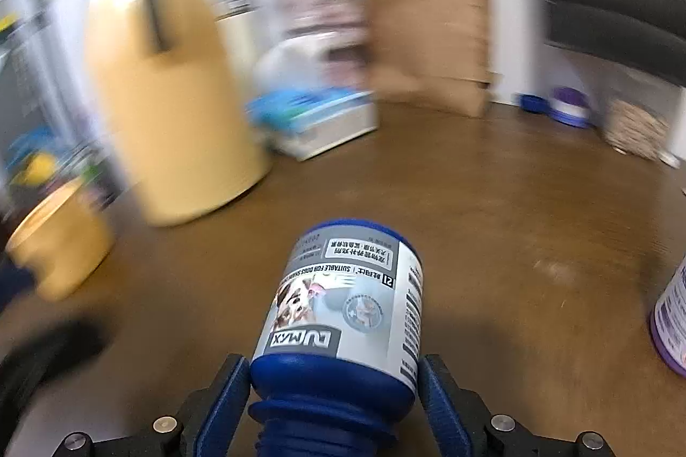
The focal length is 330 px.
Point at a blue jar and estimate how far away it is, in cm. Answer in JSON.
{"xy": [337, 352], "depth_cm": 9.8}
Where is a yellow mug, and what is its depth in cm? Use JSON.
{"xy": [62, 240], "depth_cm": 23.0}
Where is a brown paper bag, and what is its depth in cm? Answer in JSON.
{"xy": [429, 27], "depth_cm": 34.8}
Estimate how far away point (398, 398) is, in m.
0.099
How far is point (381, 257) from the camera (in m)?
0.124
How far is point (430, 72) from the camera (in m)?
0.387
